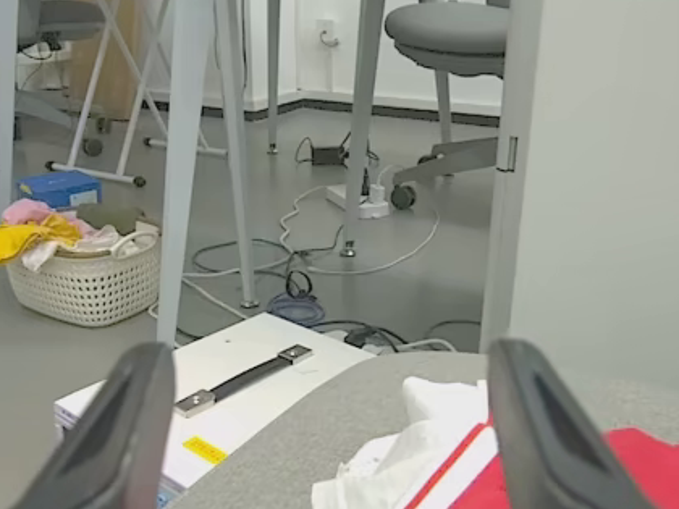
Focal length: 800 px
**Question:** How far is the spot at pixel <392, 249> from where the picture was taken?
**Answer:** 189 cm

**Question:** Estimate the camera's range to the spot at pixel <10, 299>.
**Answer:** 160 cm

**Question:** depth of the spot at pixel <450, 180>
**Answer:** 248 cm

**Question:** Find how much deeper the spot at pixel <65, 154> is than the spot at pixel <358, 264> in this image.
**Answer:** 85 cm

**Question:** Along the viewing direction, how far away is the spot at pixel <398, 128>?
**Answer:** 297 cm

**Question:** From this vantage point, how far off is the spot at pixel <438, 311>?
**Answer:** 157 cm

